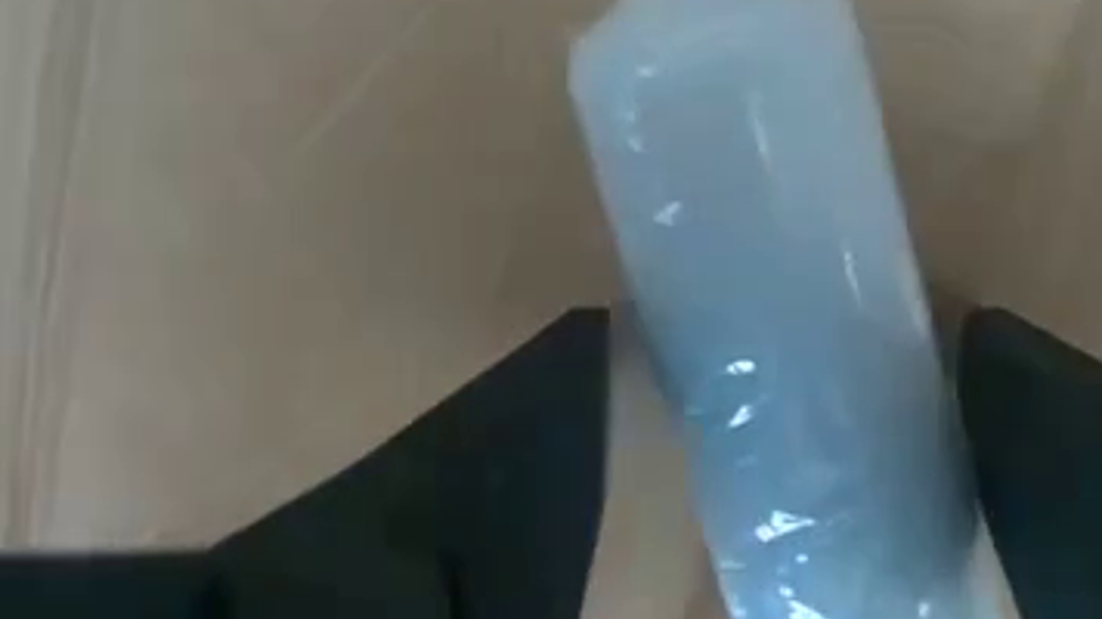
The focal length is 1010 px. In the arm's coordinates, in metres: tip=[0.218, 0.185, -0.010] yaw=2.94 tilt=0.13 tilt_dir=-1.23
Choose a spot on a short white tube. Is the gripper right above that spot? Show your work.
Short white tube: pixel (778, 465)
Where the gripper would land: (776, 377)
Gap right in the picture: about 0.000 m
Gap up in the picture: about -0.004 m
Picture right, in the arm's axes = (cos(yaw), sin(yaw)) = (cos(2.94), sin(2.94)) = (-0.980, 0.200)
Picture up, in the arm's axes = (-sin(yaw), cos(yaw)) = (-0.200, -0.980)
Move = gap right * picture right + gap up * picture up = 0.000 * (-0.980, 0.200) + (-0.004) * (-0.200, -0.980) = (0.001, 0.004) m
New position = tip + move = (0.218, 0.185) + (0.001, 0.004) = (0.219, 0.189) m
Distance to move = sqrt(0.001^2 + 0.004^2) = 0.004 m
Lined up (within 0.02 m)? 0.004 < 0.02, so yes
